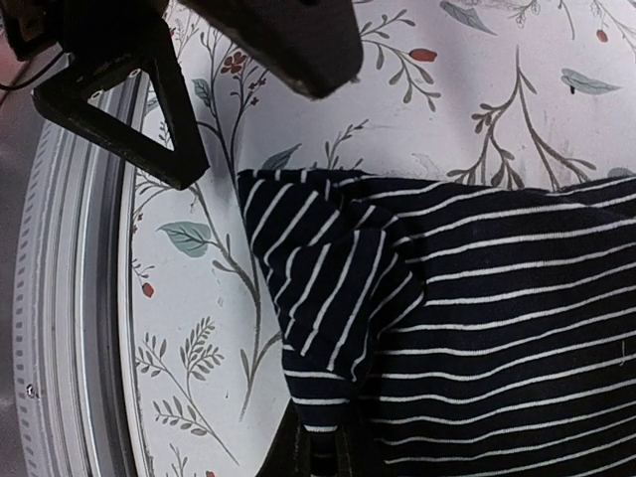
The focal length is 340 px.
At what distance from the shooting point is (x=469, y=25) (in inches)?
4.51

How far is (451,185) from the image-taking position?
0.320 ft

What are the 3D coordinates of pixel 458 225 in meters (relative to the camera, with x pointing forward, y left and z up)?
(0.092, -0.040, 0.003)

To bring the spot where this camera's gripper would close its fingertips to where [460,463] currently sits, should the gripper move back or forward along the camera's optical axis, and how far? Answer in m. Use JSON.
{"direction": "back", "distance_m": 0.017}

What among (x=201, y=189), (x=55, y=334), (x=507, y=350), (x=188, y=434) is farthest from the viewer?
(x=55, y=334)

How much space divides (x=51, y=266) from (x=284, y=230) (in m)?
0.194

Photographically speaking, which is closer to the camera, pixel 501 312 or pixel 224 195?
pixel 501 312

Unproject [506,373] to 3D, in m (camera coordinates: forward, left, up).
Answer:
(0.077, -0.051, -0.037)

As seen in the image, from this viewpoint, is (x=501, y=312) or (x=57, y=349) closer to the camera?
(x=501, y=312)

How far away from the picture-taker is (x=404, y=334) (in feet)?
0.295

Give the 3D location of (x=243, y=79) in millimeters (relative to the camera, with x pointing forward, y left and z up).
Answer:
(150, 37, 76)

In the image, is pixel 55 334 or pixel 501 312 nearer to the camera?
pixel 501 312

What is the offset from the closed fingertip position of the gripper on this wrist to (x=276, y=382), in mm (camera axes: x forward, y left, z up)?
(14, 16, 2)

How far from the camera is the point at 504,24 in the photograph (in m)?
0.109

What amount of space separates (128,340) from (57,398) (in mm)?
92

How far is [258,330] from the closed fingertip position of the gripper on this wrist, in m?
0.037

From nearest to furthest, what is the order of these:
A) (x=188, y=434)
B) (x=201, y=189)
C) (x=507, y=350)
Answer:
(x=507, y=350) < (x=188, y=434) < (x=201, y=189)

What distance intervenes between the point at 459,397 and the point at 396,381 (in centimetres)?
1.9

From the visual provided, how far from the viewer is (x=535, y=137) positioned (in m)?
0.096

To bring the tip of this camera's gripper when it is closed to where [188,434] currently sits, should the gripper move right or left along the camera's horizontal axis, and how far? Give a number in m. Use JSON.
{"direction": "left", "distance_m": 0.055}

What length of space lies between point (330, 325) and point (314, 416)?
0.023 metres

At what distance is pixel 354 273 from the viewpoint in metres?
0.084

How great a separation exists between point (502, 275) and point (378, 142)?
6.2 centimetres

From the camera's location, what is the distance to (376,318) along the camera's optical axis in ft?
0.288

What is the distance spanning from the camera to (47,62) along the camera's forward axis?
11.15 inches

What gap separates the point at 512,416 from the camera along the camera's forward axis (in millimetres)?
74
